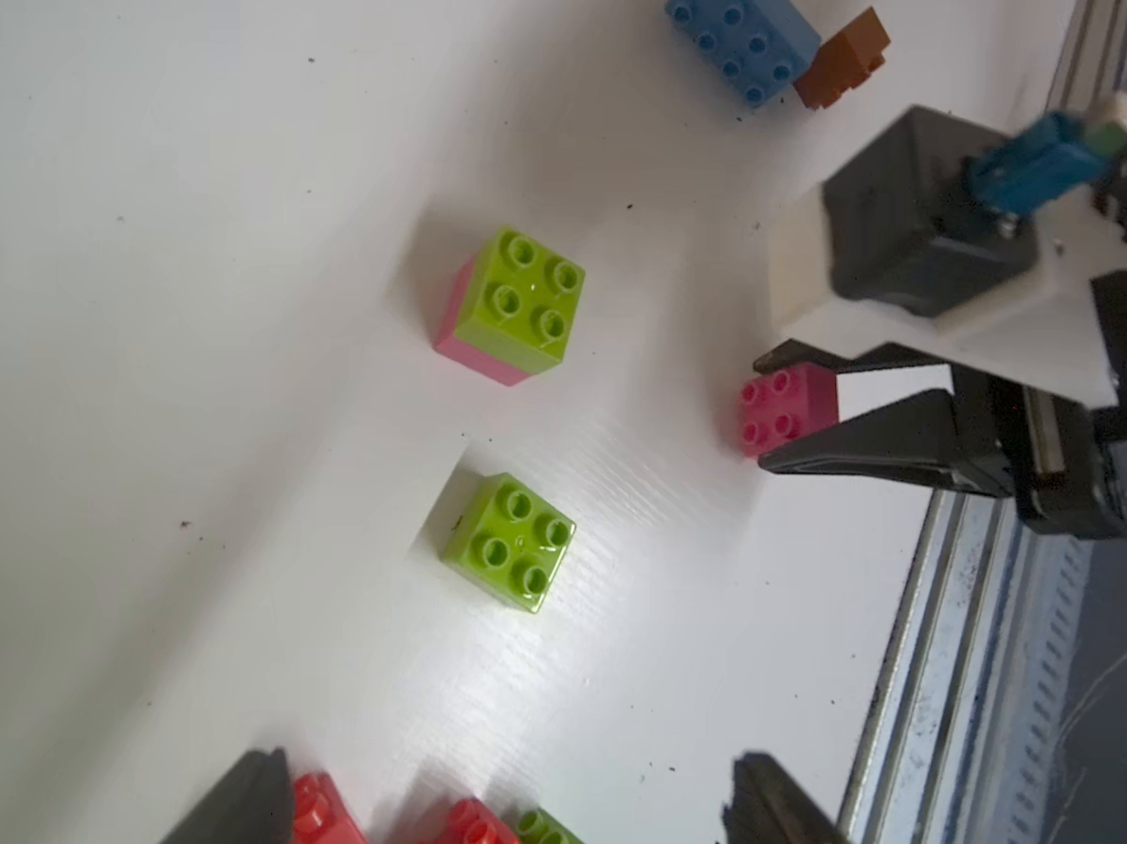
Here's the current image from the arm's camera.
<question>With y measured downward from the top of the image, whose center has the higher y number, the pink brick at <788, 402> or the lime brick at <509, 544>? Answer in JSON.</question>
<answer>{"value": "the lime brick"}</answer>
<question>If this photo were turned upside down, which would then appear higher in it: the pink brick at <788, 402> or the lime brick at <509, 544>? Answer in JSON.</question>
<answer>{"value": "the lime brick"}</answer>
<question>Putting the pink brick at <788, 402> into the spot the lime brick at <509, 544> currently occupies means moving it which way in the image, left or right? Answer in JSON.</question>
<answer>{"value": "left"}</answer>
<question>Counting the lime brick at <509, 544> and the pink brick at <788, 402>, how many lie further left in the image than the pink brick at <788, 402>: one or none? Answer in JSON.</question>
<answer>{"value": "one"}</answer>
